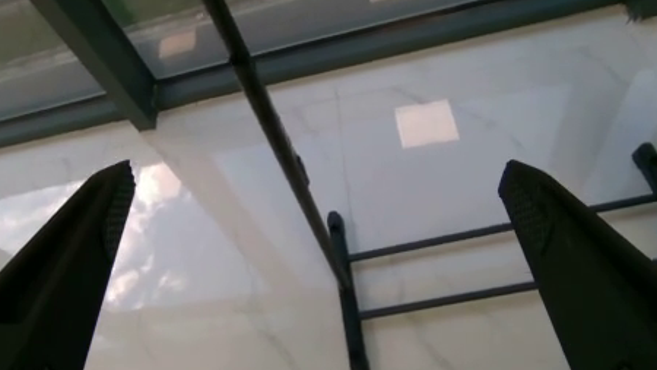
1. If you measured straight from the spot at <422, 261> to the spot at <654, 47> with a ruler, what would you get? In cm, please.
It comes to 83.0cm.
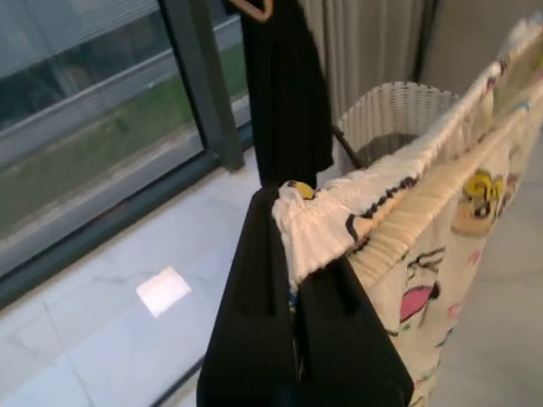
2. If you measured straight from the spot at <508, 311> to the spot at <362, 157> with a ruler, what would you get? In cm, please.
It comes to 55.8cm.
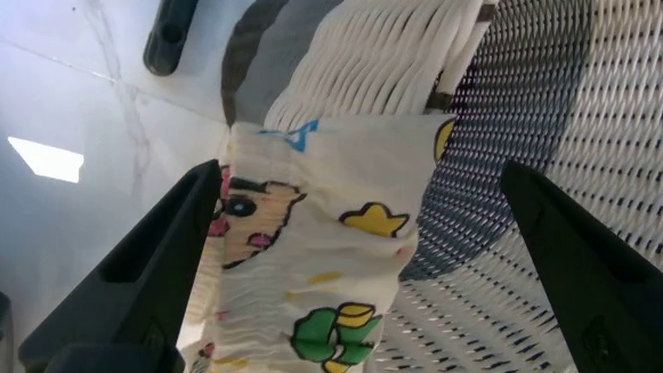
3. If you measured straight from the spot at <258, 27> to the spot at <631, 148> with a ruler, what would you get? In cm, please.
It comes to 43.2cm.
